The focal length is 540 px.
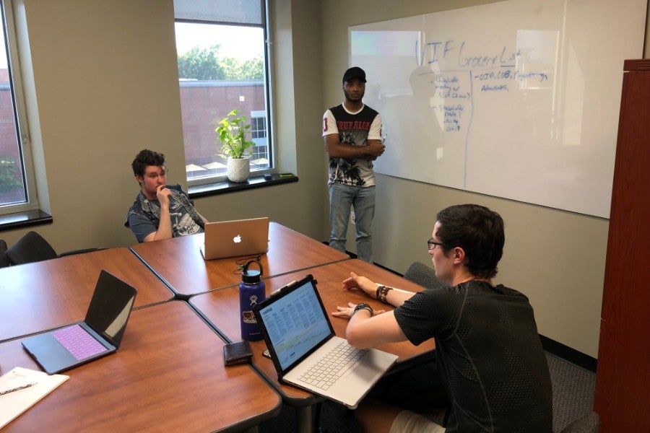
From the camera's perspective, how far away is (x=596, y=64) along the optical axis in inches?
110

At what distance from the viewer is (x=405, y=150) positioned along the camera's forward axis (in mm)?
4117

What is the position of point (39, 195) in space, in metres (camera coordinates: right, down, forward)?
(-2.02, -0.15, 3.81)

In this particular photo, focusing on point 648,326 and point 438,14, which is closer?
point 648,326

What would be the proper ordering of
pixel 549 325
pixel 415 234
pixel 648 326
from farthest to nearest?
pixel 415 234
pixel 549 325
pixel 648 326

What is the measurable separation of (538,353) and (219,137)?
3552 mm

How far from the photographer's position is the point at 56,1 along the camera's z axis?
3.45 metres

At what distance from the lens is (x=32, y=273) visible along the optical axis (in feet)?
8.25

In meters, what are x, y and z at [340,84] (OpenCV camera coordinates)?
(0.14, -1.15, 4.68)

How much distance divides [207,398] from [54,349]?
64 cm

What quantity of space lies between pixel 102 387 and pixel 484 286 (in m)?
1.16

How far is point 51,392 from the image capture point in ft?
5.13

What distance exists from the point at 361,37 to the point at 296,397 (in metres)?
3.45

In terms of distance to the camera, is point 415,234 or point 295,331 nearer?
point 295,331

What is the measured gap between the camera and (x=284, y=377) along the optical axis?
1.59 m

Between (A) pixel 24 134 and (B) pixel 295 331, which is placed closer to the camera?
(B) pixel 295 331

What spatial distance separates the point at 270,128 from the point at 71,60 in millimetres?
1878

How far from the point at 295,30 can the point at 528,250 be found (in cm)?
270

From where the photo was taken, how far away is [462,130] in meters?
3.62

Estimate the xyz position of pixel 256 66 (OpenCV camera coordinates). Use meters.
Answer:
(-0.62, -1.35, 4.84)

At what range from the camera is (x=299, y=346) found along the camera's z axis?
169 centimetres

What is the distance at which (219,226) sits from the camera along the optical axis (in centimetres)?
258

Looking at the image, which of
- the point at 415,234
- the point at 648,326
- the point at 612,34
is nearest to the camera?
the point at 648,326
